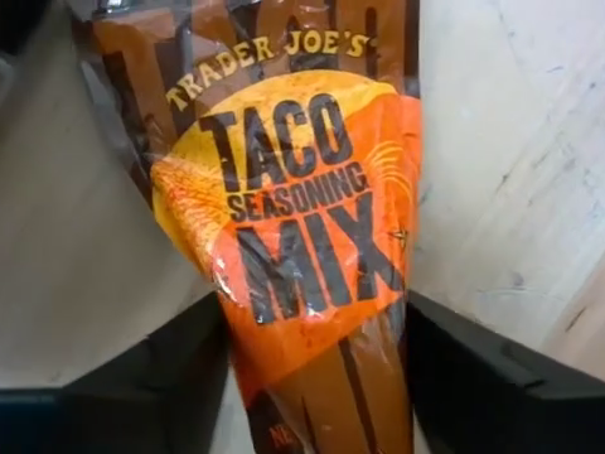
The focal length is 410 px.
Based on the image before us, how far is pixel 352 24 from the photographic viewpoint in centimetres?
8.6

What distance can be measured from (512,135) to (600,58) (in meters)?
0.032

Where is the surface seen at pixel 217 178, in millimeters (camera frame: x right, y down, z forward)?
(-18, -10, 85)

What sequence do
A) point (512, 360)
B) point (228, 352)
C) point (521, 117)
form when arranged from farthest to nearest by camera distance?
point (521, 117) > point (228, 352) > point (512, 360)

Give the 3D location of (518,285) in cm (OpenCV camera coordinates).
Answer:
(6.2, 1.7, 12.1)

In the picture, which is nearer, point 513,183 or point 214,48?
point 214,48

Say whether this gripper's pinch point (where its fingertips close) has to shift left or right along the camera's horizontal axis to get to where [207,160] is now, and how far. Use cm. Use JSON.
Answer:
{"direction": "left", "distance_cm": 2.3}

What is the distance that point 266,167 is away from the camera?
85 mm

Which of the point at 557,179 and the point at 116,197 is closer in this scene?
the point at 116,197

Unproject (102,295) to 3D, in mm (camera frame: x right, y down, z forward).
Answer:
(-49, 17, 97)

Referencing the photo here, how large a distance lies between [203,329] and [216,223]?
2.2cm

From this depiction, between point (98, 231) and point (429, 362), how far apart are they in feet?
0.262

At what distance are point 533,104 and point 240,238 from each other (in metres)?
0.088

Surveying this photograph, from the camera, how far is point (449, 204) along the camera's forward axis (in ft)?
0.370

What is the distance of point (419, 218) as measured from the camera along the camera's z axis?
0.112 meters

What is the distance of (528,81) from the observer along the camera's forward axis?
0.366 ft

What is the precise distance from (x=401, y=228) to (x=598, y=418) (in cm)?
4.5

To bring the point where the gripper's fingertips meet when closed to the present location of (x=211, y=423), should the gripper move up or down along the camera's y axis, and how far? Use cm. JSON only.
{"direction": "down", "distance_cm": 1.9}

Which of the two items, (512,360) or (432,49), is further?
(432,49)

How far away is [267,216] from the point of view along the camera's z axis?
8.4cm

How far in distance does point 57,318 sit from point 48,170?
3.6 cm

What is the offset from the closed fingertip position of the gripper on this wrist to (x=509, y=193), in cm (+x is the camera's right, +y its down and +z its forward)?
(5.4, -2.9, 0.6)

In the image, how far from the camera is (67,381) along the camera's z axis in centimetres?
9.9

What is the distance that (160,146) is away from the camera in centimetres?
8.6

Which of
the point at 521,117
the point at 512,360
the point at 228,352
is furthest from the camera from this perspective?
the point at 521,117

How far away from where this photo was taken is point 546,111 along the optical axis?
11.4cm

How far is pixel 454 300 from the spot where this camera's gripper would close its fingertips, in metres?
0.040
